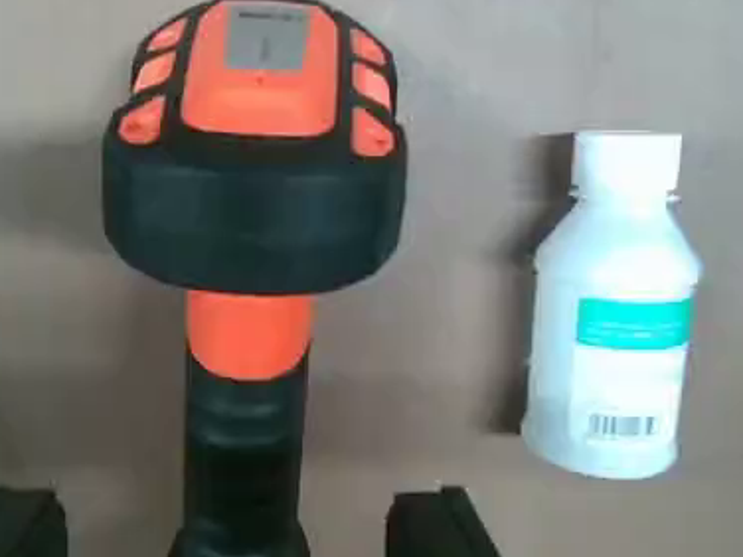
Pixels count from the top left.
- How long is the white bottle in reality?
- Around 99mm.
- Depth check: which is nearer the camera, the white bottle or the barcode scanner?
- The barcode scanner.
